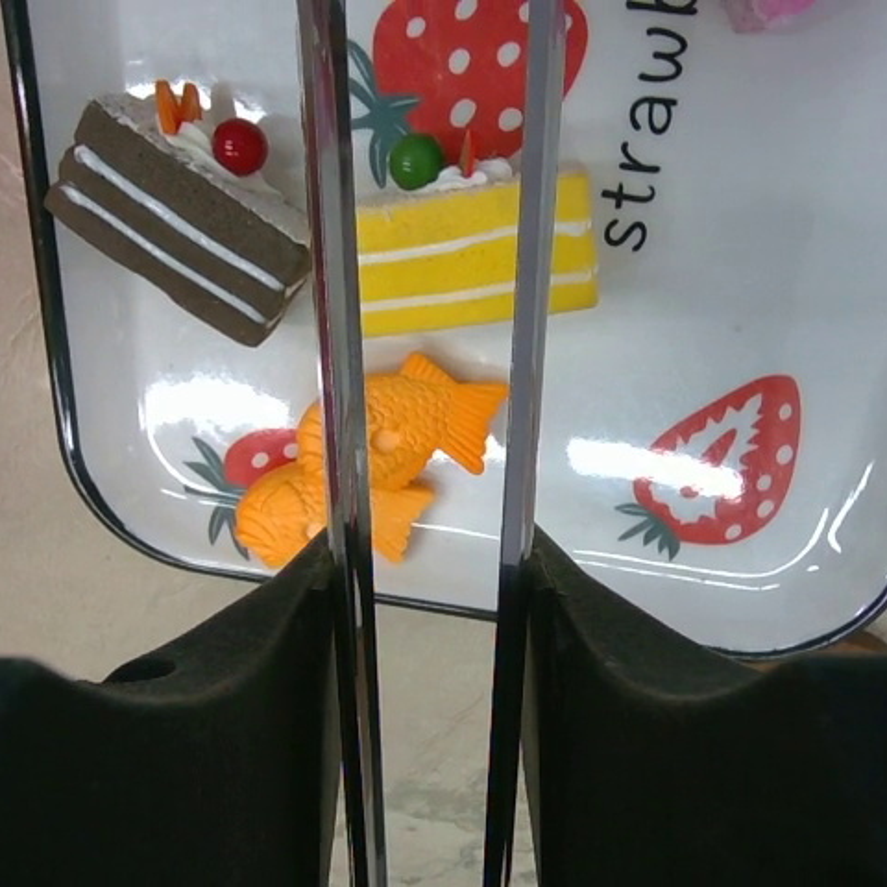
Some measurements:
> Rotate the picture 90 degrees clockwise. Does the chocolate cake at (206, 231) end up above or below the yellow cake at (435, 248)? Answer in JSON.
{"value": "above"}
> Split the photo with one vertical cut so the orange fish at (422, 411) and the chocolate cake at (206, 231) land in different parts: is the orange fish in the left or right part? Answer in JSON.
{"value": "right"}
